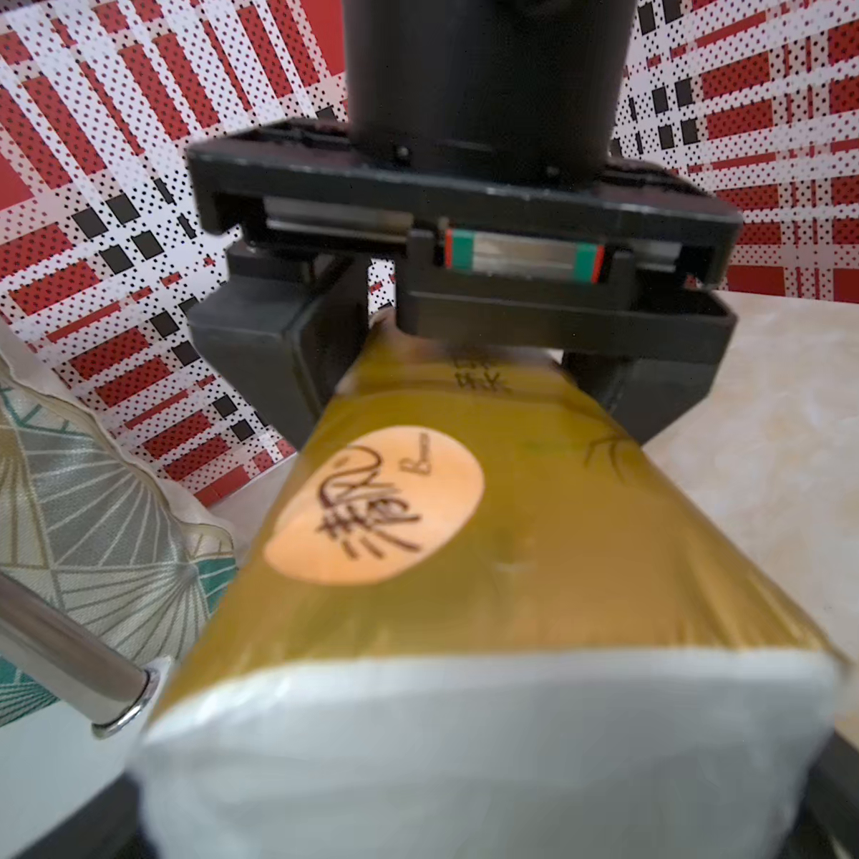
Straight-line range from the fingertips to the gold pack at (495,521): 2.0 in.
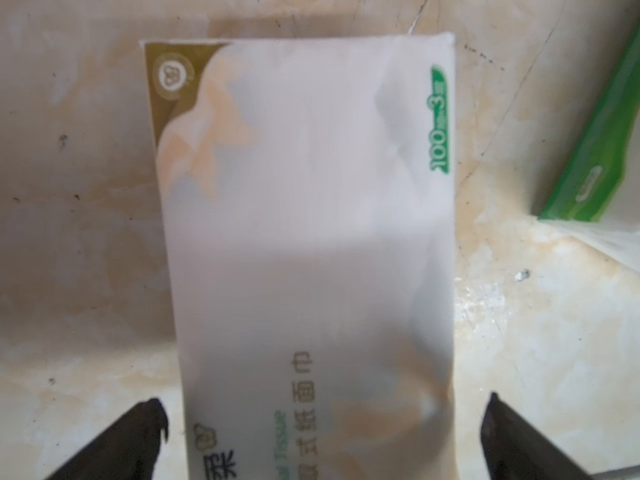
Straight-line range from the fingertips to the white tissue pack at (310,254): 1.7 in.
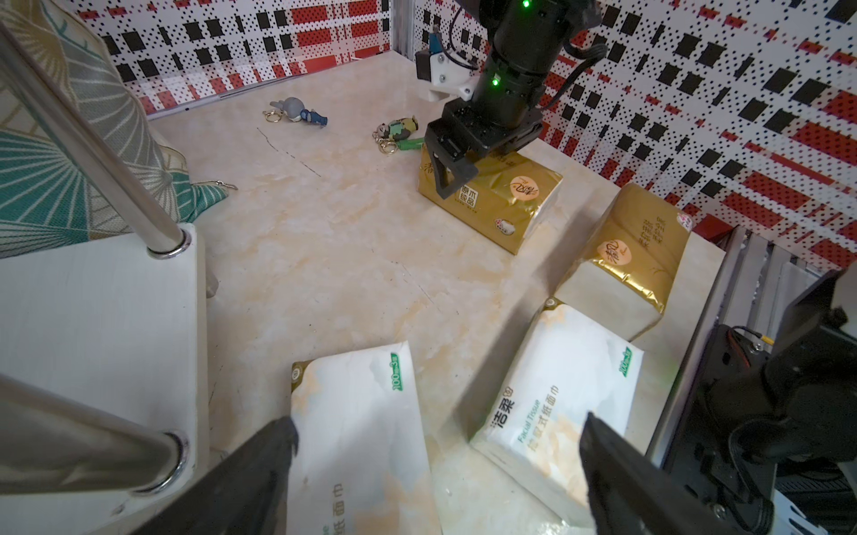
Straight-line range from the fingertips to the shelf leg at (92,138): 9.5 in.
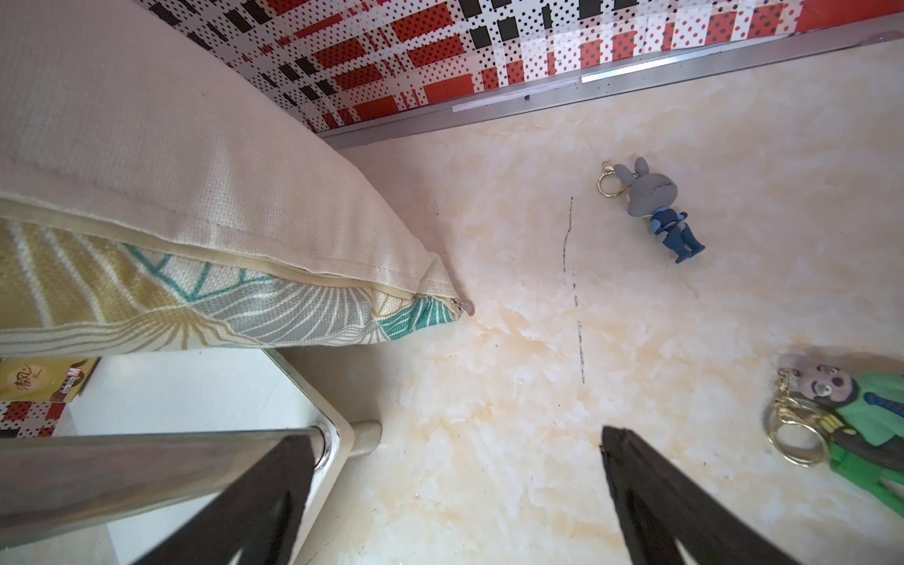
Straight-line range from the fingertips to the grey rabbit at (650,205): 8.7 in.
